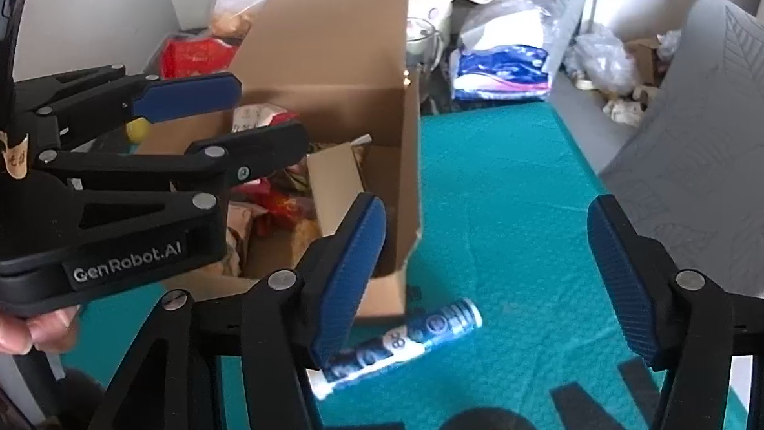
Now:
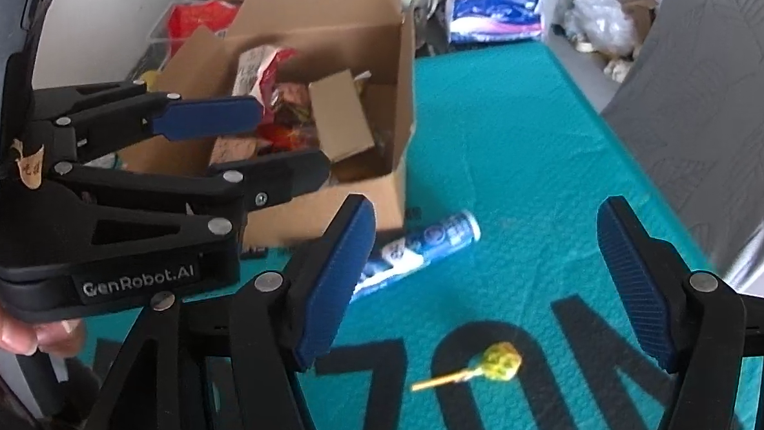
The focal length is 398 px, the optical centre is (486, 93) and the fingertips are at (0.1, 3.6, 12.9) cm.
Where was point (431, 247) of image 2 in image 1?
[432, 336]
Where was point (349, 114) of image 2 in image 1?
[347, 187]
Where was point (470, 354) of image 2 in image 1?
out of view
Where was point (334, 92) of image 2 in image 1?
[333, 162]
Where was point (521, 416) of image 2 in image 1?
out of view
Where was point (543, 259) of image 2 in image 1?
[544, 346]
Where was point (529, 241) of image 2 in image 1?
[531, 327]
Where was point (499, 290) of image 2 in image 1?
[499, 377]
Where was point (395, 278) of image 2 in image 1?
[396, 364]
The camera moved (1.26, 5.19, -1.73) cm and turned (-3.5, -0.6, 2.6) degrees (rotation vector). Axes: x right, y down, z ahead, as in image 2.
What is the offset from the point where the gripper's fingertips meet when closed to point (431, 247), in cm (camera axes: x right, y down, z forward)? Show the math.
Same point in image 1: (432, 336)
Lens distortion: too large to triangulate
Depth by eye ≈ 28.8 cm
Right of the camera ≈ -4.3 cm
Down from the camera ≈ 11.8 cm
From the fingertips = (right, down, depth) − fingertips = (-4.3, 11.8, 28.8) − (0.1, 3.6, 12.9) = (-4.4, 8.2, 15.9) cm
Would the fingertips close on that exact spot? no
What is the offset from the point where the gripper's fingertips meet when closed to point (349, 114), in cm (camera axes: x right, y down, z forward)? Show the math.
Same point in image 1: (347, 187)
Lens distortion: too large to triangulate
Depth by eye ≈ 32.9 cm
Right of the camera ≈ -11.9 cm
Down from the camera ≈ 1.8 cm
From the fingertips = (right, down, depth) − fingertips = (-11.9, 1.8, 32.9) − (0.1, 3.6, 12.9) = (-12.0, -1.8, 20.0) cm
Would the fingertips close on that exact spot? no
